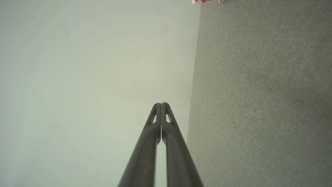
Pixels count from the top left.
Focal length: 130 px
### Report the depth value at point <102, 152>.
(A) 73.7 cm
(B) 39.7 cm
A

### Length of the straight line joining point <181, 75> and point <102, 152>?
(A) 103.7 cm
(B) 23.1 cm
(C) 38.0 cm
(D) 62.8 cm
D

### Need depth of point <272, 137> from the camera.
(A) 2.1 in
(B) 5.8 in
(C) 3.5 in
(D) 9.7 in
B

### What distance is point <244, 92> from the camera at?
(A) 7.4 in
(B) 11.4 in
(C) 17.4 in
A

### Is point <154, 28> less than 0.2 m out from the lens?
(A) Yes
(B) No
B

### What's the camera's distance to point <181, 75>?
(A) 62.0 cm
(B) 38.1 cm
A

